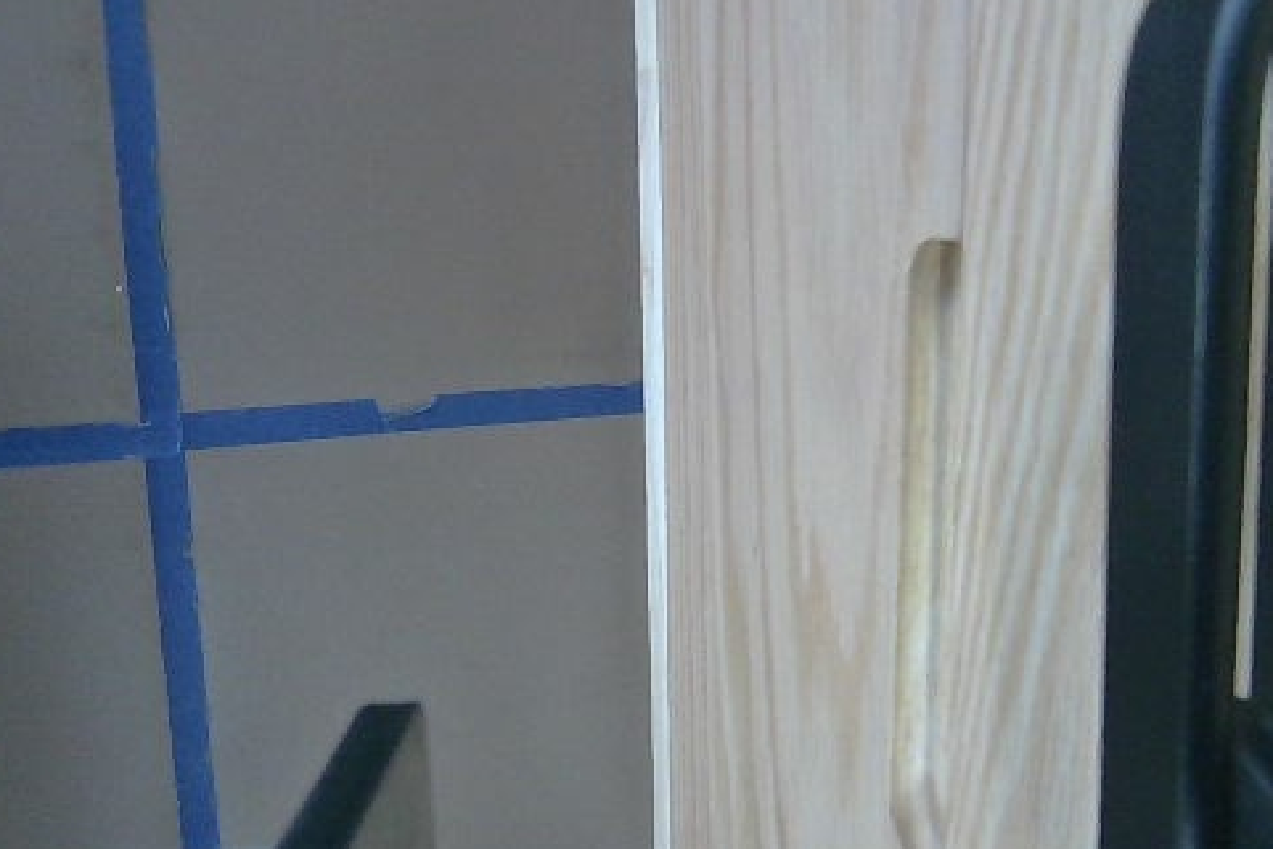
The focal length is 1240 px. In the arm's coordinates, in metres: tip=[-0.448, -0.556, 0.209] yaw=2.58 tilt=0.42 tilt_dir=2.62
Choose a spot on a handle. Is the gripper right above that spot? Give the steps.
Handle: at (1189, 472)
Where the gripper would land: (459, 452)
Gap right in the picture ~ 0.025 m
Gap up in the picture ~ 0.039 m
Picture right, in the arm's axes = (cos(yaw), sin(yaw)) = (cos(2.58), sin(2.58)) = (-0.846, 0.533)
Picture up, in the arm's axes = (-sin(yaw), cos(yaw)) = (-0.533, -0.846)
Move = gap right * picture right + gap up * picture up = 0.025 * (-0.846, 0.533) + 0.039 * (-0.533, -0.846) = (-0.042, -0.020) m
New position = tip + move = (-0.448, -0.556) + (-0.042, -0.020) = (-0.490, -0.576) m
Distance to move = sqrt((-0.042)**2 + (-0.020)**2) = 0.047 m
Lined up (within 0.02 m)? 0.047 >= 0.02, so no
